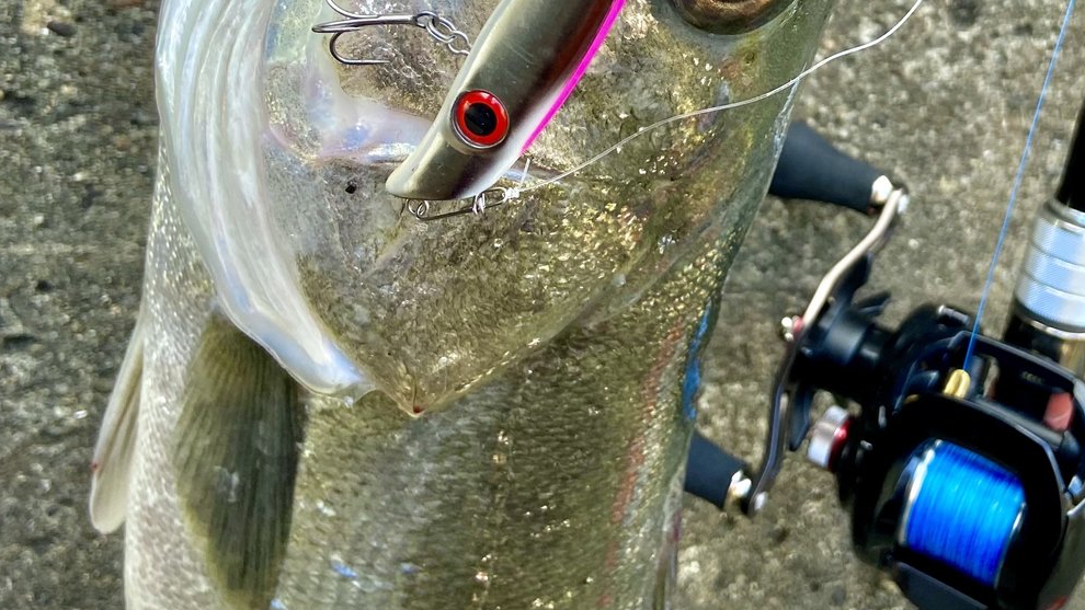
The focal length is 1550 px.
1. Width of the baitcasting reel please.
about 3.6 inches
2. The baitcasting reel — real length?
about 5.5 inches
